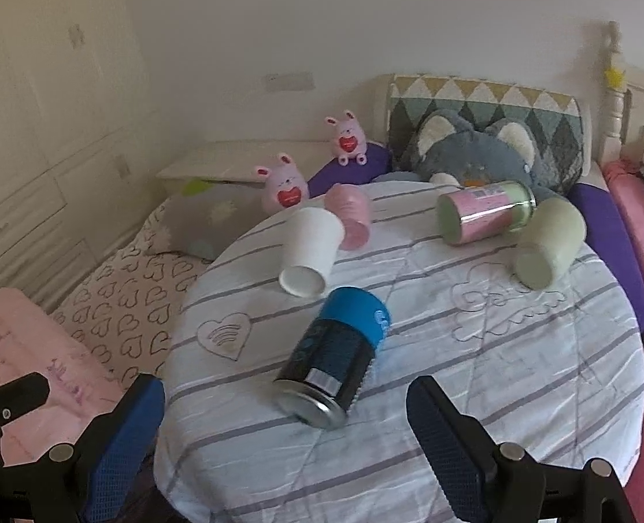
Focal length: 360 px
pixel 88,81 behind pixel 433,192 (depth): 85.6cm
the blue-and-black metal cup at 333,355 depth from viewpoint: 26.1cm
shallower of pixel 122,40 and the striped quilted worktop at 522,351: the striped quilted worktop at 522,351
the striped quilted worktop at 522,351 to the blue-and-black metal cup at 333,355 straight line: 19.0cm
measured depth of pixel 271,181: 79.1cm
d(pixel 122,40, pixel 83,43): 25.9cm
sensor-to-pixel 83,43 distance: 131.3cm
